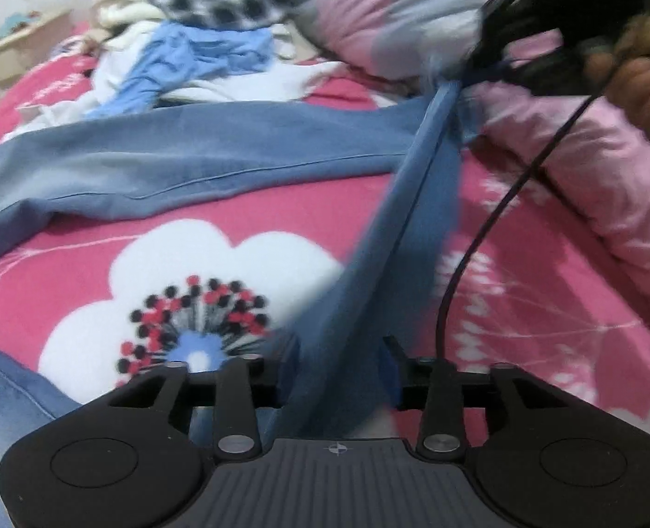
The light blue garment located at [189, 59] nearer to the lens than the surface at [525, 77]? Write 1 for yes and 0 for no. 0
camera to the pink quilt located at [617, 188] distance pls The pink quilt located at [617, 188] sits about 23.9cm away.
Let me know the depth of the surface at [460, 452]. That's 5.6cm.
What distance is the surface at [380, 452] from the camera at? That's 6.0cm.
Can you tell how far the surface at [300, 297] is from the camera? Looks like 24.9cm.
